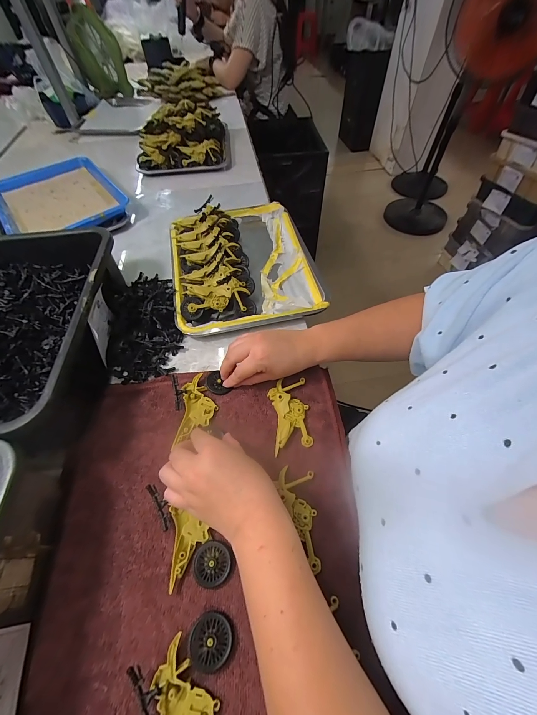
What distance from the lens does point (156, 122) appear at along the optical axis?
0.80m

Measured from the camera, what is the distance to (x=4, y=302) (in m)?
0.44

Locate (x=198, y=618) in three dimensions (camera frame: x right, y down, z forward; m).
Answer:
(-0.064, 0.238, 0.253)

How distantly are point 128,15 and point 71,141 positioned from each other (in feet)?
5.27

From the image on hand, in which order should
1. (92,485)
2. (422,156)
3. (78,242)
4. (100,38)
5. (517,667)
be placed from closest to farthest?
(517,667) → (92,485) → (78,242) → (100,38) → (422,156)

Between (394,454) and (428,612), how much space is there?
9.9cm

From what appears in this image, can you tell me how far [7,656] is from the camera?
226 millimetres

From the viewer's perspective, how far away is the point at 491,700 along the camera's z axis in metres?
0.14

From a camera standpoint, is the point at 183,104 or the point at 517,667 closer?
the point at 517,667

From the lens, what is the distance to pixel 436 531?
184mm

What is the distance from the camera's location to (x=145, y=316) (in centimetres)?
43.7

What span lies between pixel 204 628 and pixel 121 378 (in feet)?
1.01

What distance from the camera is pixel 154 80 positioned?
3.821 ft

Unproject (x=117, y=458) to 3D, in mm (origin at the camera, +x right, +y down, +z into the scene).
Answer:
(-185, 124, 340)

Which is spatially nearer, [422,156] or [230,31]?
[230,31]

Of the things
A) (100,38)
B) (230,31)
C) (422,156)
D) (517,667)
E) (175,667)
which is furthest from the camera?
(422,156)

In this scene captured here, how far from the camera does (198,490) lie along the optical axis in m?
0.25

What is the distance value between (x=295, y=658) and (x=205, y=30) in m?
2.17

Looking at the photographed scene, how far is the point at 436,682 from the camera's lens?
0.16 m

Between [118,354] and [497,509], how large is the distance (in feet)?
1.51

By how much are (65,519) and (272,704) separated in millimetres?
261

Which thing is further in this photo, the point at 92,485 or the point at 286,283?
the point at 286,283

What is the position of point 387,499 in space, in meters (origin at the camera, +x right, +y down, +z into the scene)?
(0.097, 0.116, 0.226)
